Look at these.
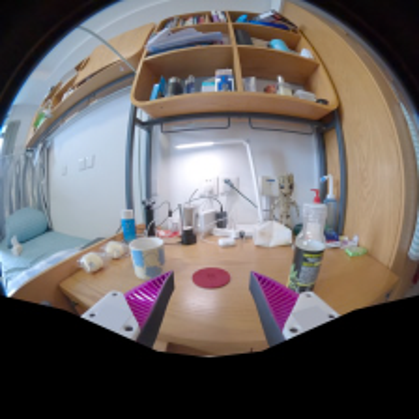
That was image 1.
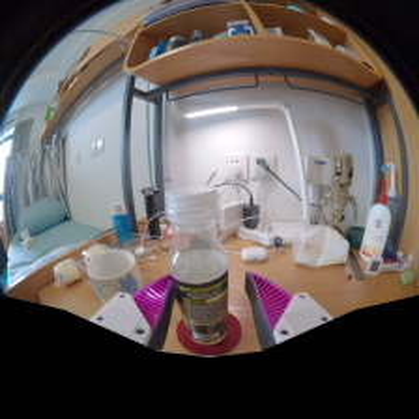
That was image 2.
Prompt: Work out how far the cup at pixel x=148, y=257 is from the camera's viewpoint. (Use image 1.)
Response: about 0.319 m

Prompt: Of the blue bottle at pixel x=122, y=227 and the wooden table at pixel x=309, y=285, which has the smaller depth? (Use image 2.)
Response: the wooden table

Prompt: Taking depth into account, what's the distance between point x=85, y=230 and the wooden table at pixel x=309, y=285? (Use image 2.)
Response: about 1.200 m

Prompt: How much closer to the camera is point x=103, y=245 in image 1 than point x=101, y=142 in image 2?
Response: 0.310 m

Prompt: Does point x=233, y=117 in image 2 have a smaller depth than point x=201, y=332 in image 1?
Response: no

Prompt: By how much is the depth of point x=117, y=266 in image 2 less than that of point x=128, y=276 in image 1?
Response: 0.106 m

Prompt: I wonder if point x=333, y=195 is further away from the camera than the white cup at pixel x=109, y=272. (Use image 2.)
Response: yes

